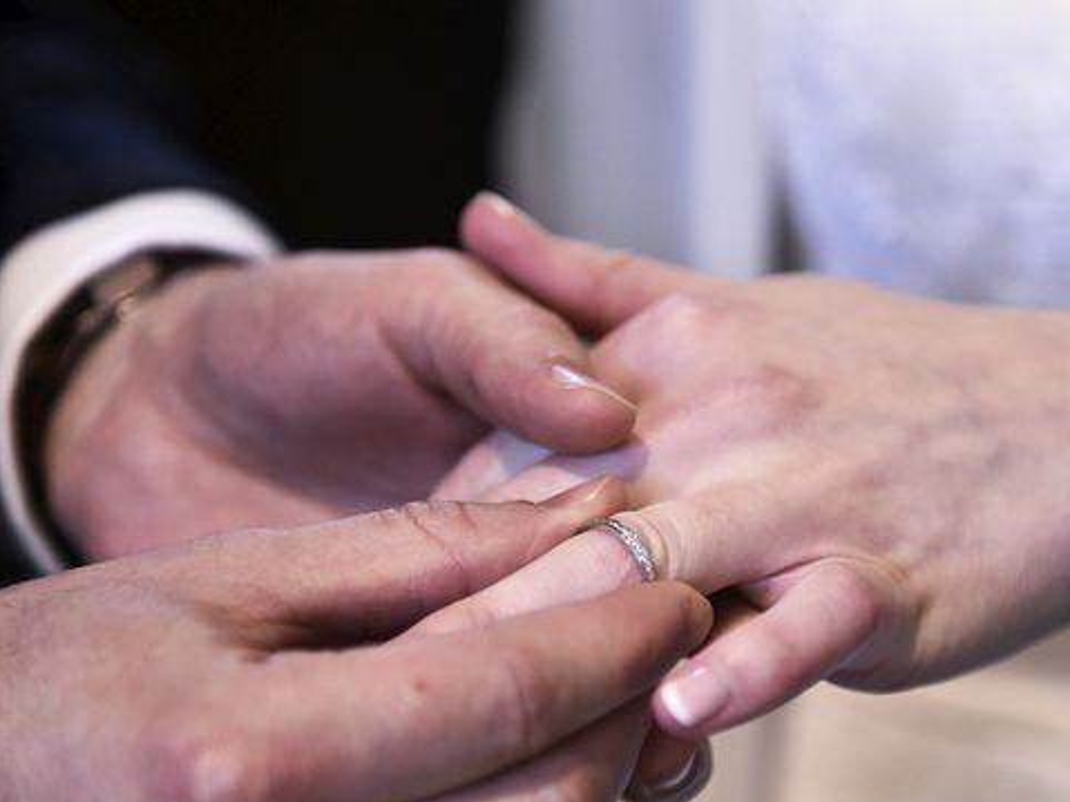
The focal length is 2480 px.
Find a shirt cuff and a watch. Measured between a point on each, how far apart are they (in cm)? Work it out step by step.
Shirt cuff: pixel (54, 284), depth ~ 46.4 cm
Watch: pixel (72, 351), depth ~ 47.0 cm
Offset across the image ~ 1.2 cm
Depth offset = 47.0 - 46.4 = 0.6 cm
Straight-line distance = sqrt(offset across the image**2 + depth offset**2) = sqrt(1.2**2 + 0.6**2) = 1.3 cm
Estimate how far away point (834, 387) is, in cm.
38.4
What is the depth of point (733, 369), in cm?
38.4
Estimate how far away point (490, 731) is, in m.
0.306
